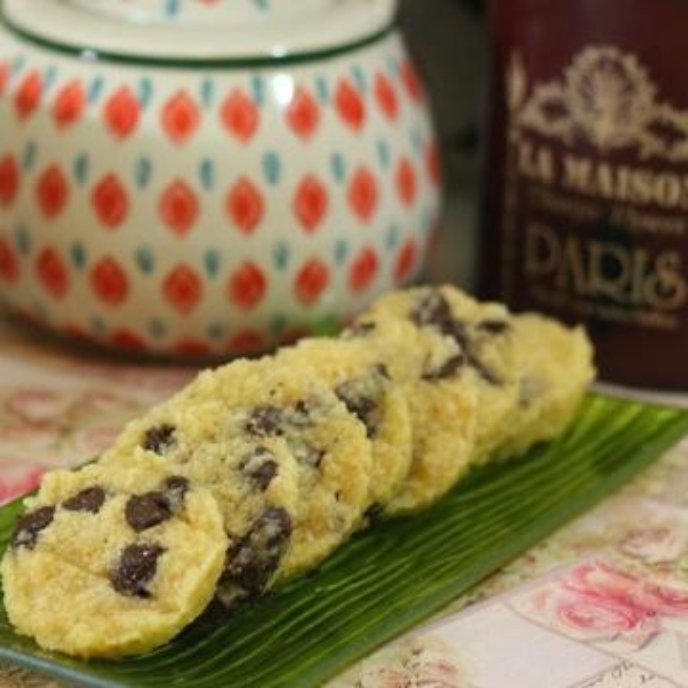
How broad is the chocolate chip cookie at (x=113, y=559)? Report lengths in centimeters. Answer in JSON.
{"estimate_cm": 5.0}
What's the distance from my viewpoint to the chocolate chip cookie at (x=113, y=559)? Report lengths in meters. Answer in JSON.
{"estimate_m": 0.646}
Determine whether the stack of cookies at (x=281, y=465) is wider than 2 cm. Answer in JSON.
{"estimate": true}
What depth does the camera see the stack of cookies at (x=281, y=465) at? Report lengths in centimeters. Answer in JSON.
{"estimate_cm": 66.8}
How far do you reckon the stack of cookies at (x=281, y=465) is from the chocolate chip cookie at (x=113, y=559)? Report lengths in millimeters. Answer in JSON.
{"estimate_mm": 48}
